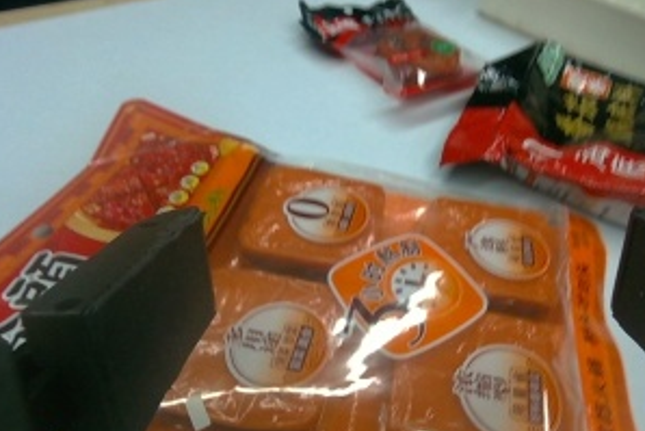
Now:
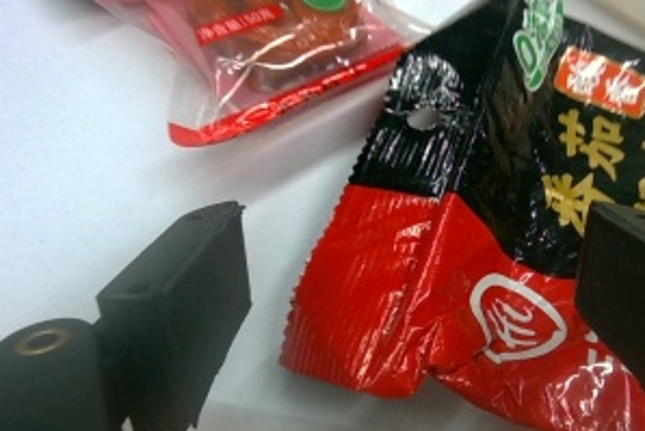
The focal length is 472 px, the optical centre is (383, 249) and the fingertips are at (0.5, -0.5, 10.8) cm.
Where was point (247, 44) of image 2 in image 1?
[412, 65]
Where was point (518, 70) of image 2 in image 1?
[541, 73]
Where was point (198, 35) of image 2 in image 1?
[390, 61]
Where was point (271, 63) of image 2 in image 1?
[422, 73]
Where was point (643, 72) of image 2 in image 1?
[608, 81]
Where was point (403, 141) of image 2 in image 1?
[488, 94]
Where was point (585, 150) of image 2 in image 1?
[578, 108]
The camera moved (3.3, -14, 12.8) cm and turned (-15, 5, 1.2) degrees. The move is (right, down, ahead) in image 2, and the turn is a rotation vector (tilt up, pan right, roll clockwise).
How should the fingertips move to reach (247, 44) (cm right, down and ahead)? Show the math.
In image 1: (412, 65)
Lens distortion: small
With the camera's turn undone = (412, 65) rotated by (15, -5, -1.2) degrees = (366, -98)
Shift in y = -98 - 44 = -142 px
Pixels from centre = -98 - 249 = -347 px
Depth = (focal length * move down - pixels from centre * move ahead) / shift = (472 * (-14) - (-347) * 12.8) / (-142) = (-6608 - (-4441.6)) / (-142) = -2166.4 / (-142) = 15.3 cm
Right of the camera = (x - centre x) * depth / focal length = (247 - 383) * 15.3 / 472 = -4.4 cm
Down from the camera = (y - centre y) * depth / focal length = (44 - 249) * 15.3 / 472 = -6.6 cm
Offset = (right, down, depth) - fingertips = (-4.4, -6.6, 15.3) - (0.5, -0.5, 10.8) = (-4.9, -6.1, 4.5) cm
Between the fingers? no
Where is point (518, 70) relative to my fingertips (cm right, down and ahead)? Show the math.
In image 1: (541, 73)
Lens distortion: small
With the camera's turn undone = (541, 73) rotated by (15, -5, -1.2) degrees = (510, -83)
Shift in y = -83 - 70 = -153 px
Pixels from centre = -83 - 249 = -332 px
Depth = (focal length * move down - pixels from centre * move ahead) / shift = (472 * (-14) - (-332) * 12.8) / (-153) = (-6608 - (-4249.6)) / (-153) = -2358.4 / (-153) = 15.4 cm
Right of the camera = (x - centre x) * depth / focal length = (518 - 383) * 15.4 / 472 = 4.4 cm
Down from the camera = (y - centre y) * depth / focal length = (70 - 249) * 15.4 / 472 = -5.8 cm
Offset = (right, down, depth) - fingertips = (4.4, -5.8, 15.4) - (0.5, -0.5, 10.8) = (3.9, -5.3, 4.6) cm
Between the fingers? no
